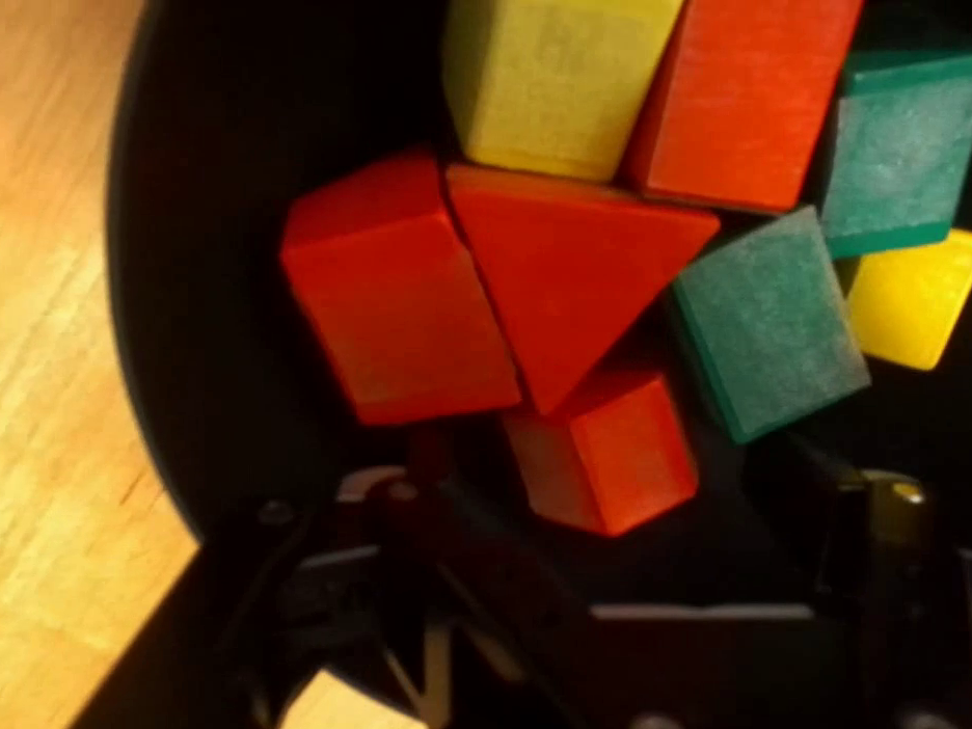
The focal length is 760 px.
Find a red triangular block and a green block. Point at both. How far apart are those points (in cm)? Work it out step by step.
Red triangular block: pixel (573, 269), depth ≈ 12.4 cm
Green block: pixel (772, 317), depth ≈ 13.7 cm
Offset across the image ≈ 3.8 cm
Depth offset = 13.7 - 12.4 = 1.3 cm
Straight-line distance = √(offset across the image² + depth offset²) = √(3.8² + 1.3²) = 4.0 cm
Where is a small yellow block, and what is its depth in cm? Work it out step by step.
Location: (916, 296)
Opposite edges: (889, 361), (925, 245)
Span in the image = √((925 - 889)² + (361 - 245)²) = 121 px
Physical span ≈ 2.3 cm
Distance from the camera = focal length · physical span / span in the image = 760 · 2.3 / 121 = 14.4 cm
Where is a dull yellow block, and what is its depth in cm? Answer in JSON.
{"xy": [570, 95], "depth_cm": 11.4}
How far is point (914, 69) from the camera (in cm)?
12.2
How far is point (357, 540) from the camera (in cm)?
11.6
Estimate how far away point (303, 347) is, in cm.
14.0
